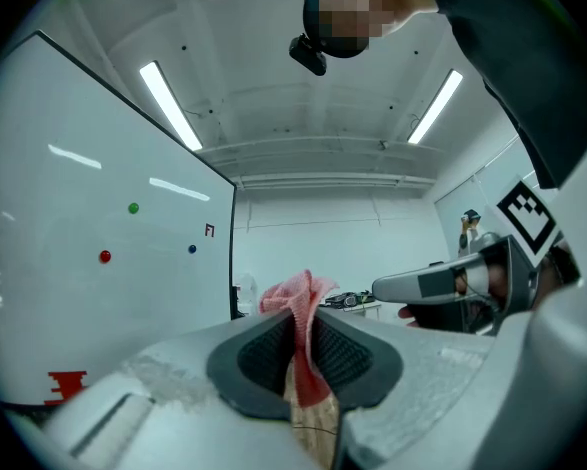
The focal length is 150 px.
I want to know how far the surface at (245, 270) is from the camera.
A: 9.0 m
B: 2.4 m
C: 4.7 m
B
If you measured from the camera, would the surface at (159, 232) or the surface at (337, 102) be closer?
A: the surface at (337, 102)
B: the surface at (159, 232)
B
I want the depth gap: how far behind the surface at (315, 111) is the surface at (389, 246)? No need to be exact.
0.5 m
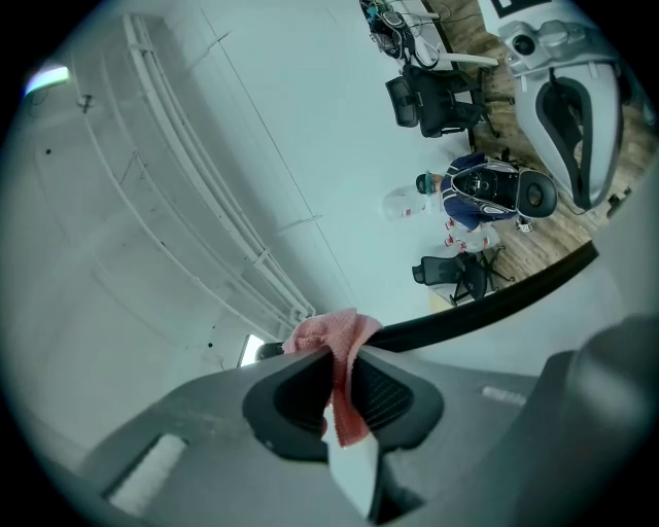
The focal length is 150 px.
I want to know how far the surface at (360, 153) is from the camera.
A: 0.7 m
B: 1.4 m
B
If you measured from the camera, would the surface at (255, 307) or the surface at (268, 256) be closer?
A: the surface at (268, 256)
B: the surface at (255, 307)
A
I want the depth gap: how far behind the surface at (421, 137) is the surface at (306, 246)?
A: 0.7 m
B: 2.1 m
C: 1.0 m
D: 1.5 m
C
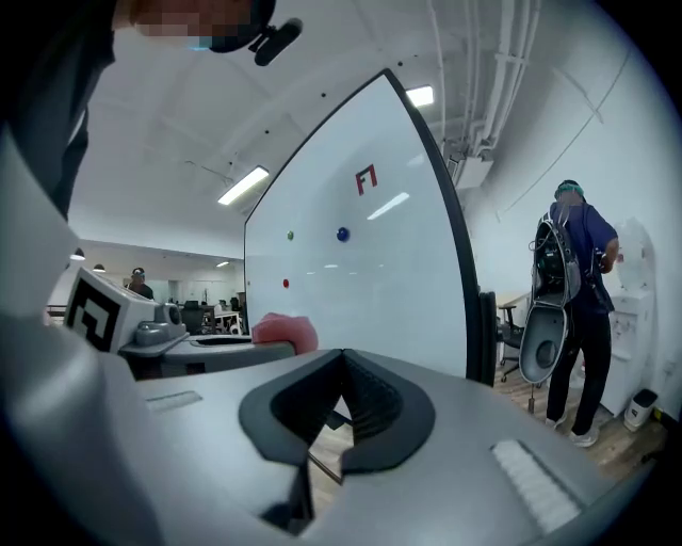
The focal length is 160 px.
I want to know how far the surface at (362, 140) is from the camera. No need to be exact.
0.3 m
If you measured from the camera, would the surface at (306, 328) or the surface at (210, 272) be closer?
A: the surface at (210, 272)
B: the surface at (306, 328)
B
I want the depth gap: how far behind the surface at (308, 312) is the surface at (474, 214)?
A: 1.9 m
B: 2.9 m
B
